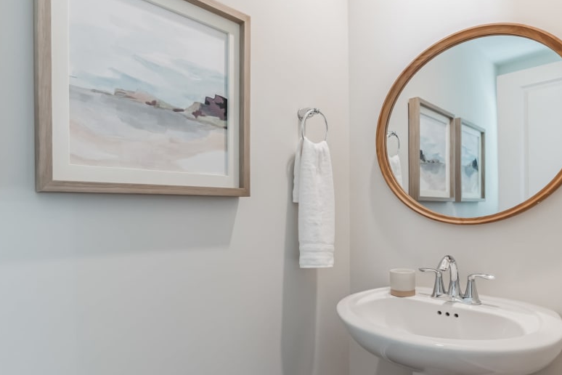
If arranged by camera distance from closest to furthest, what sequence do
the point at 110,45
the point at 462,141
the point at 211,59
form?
1. the point at 110,45
2. the point at 211,59
3. the point at 462,141

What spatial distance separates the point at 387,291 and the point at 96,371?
0.97 m

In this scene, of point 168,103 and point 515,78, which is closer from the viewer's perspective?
point 168,103

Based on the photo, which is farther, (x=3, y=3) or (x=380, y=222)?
(x=380, y=222)

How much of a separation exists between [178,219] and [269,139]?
0.44 metres

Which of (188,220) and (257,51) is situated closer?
(188,220)

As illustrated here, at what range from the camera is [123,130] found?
39.6 inches

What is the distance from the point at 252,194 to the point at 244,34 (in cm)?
50

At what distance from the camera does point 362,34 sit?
1.71 m

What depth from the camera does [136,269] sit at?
3.38 ft

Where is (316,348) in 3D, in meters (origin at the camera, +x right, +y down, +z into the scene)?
(0.14, 0.62, 1.54)

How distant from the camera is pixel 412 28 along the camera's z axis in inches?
61.7

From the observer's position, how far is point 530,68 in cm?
132

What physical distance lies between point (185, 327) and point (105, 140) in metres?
0.55

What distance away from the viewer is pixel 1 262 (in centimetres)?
82

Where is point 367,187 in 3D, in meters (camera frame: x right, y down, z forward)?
(0.35, 0.00, 1.67)

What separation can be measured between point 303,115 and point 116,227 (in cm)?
79

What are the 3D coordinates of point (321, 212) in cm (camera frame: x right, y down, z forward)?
(14, 9, 140)

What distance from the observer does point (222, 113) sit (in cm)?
122

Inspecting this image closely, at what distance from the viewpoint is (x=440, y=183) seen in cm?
149

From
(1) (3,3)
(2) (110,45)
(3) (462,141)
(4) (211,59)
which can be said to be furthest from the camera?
(3) (462,141)

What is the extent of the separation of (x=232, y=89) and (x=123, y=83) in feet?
1.14

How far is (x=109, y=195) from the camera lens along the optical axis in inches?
39.1
